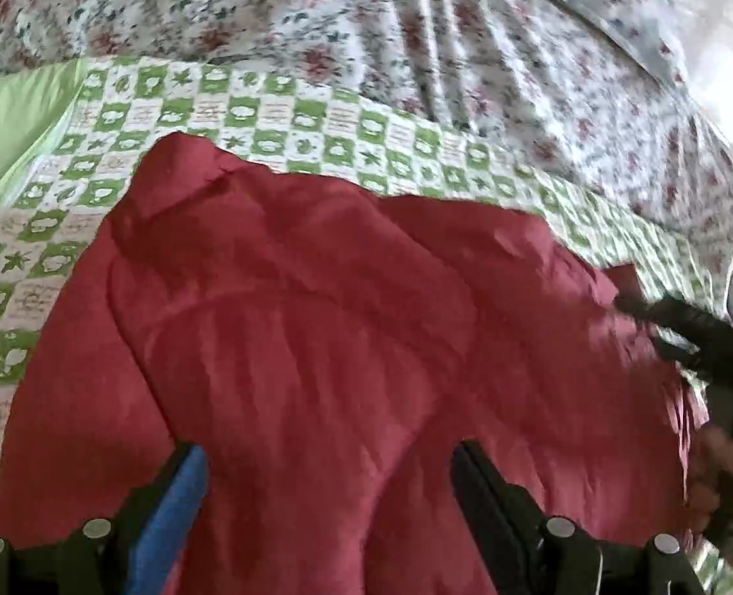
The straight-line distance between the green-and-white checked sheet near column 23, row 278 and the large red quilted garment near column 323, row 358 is 25.4 centimetres.
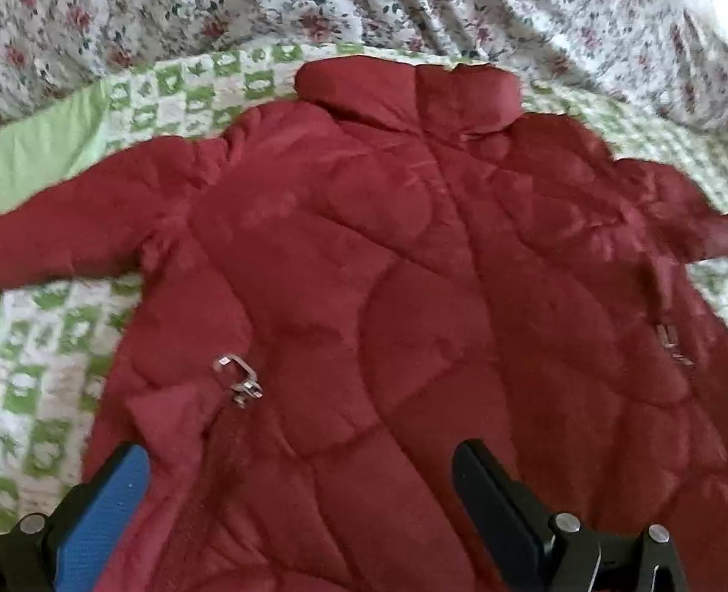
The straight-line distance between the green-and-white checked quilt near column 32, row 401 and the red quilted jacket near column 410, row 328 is 26.6 centimetres.
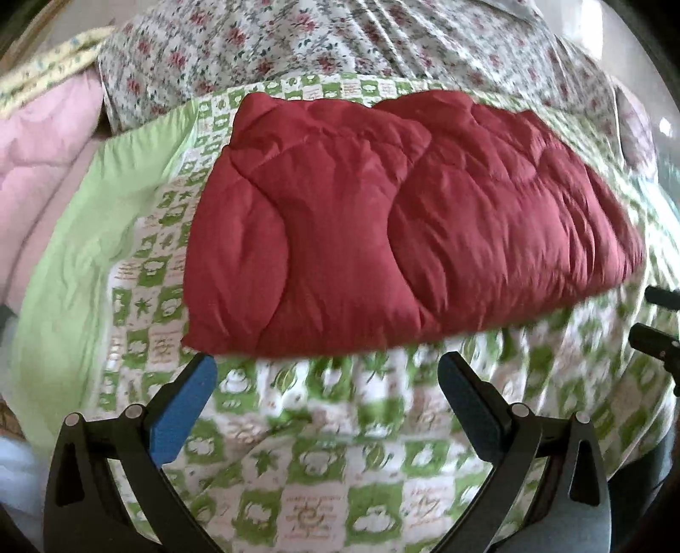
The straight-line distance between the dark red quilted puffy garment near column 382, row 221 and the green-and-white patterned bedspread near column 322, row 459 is 15.9 centimetres.
